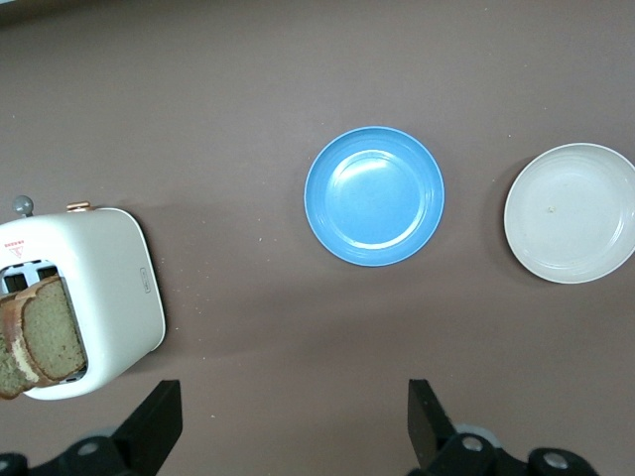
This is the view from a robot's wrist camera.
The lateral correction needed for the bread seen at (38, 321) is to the left.
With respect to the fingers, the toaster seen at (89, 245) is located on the left.
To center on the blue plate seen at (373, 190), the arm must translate right.
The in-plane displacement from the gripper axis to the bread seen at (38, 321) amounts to 292 mm left and 44 mm down.
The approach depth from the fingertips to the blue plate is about 407 mm.
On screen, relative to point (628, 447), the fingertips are higher.
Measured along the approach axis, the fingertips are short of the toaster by 301 mm.
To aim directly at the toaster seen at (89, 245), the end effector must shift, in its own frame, up.
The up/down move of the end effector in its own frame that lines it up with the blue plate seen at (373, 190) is 102 mm up.
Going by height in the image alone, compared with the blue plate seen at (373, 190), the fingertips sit lower.
